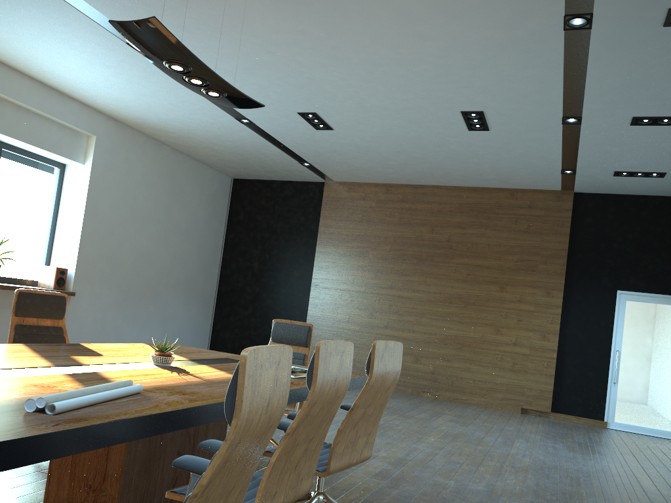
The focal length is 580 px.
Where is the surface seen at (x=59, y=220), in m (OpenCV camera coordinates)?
(-4.07, -0.86, 8.58)

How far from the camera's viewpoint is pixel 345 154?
9067mm

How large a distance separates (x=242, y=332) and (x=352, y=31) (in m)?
7.45

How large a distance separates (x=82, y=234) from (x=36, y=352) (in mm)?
5578

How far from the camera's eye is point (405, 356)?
1019 cm

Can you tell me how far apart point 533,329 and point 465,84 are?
4918mm

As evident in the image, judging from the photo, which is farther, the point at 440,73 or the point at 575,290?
the point at 575,290

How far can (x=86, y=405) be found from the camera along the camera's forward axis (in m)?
2.04

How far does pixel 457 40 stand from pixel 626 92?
1879mm

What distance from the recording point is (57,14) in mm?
5517

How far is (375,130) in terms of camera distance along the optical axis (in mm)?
7712

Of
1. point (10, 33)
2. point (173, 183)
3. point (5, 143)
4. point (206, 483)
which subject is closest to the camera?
point (206, 483)

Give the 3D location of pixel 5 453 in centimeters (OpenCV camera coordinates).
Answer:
(-86, 46, 152)

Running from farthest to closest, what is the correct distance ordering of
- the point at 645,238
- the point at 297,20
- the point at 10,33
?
the point at 645,238 → the point at 10,33 → the point at 297,20

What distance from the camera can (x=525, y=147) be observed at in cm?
762

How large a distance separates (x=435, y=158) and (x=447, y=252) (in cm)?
201

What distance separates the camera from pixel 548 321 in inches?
371

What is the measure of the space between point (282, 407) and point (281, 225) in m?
9.81

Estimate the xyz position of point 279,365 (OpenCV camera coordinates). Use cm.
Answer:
(-16, 26, 171)

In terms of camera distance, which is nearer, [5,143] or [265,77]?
[265,77]

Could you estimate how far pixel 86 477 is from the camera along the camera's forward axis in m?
2.99

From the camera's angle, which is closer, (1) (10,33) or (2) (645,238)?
(1) (10,33)

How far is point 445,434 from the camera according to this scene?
6753 mm
